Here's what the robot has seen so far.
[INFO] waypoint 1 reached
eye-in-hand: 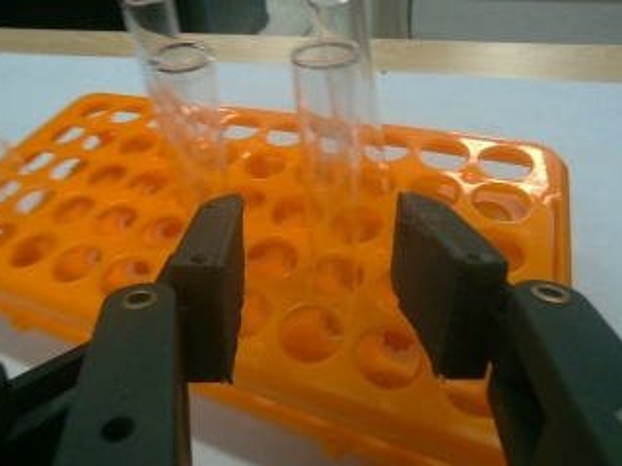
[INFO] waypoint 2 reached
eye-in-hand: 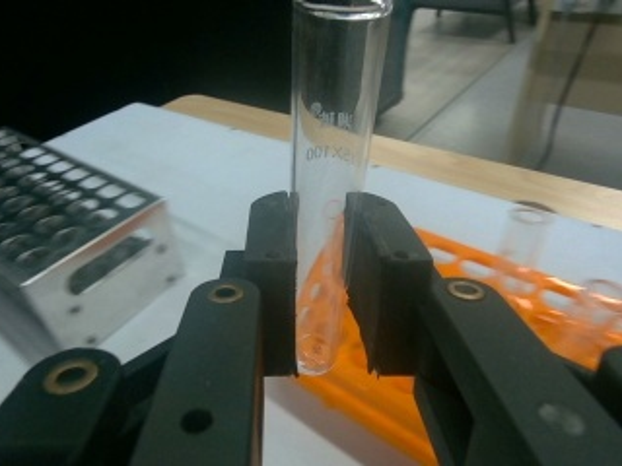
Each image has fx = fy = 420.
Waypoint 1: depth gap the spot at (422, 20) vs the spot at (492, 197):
48.9 inches
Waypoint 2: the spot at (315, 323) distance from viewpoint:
3.8 inches
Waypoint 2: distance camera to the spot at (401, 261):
3.0 inches
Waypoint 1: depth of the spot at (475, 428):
4.0 inches
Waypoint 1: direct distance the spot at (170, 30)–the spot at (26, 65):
14.3 inches
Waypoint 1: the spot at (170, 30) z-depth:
5.2 inches
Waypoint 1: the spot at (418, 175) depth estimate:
6.4 inches
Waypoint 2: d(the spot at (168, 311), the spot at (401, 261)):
10.3 inches
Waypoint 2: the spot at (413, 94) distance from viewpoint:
94.2 inches
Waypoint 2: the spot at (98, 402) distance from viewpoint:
2.0 inches
